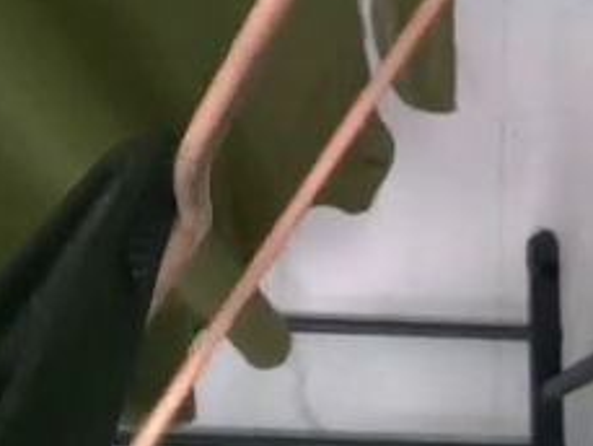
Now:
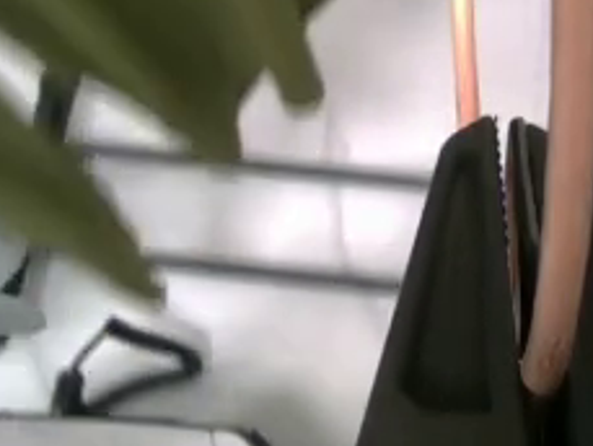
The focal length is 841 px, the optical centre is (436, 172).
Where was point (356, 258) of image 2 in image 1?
[322, 417]
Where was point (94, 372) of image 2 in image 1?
out of view
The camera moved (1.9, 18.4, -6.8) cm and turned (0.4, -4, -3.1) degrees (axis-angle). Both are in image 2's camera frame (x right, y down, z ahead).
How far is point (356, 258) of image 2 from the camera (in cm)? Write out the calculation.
Same point in image 1: (322, 417)
Lens distortion: small
Without the rotation = (322, 417) rotated by (-0.4, 4, 3.1) degrees = (368, 417)
Disparity in y = 417 - 258 = 159 px
Pixels from centre = 417 - 172 = 245 px
Depth = (focal length * move down - pixels from centre * move ahead) / disparity = (841 * 18.4 - 245 * (-6.8)) / 159 = (15474.4 - (-1666)) / 159 = 17140.4 / 159 = 107.8 cm
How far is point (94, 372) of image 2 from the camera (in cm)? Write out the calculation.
Same point in image 1: out of view, so can't triangulate
Depth by eye ~ 104.1 cm
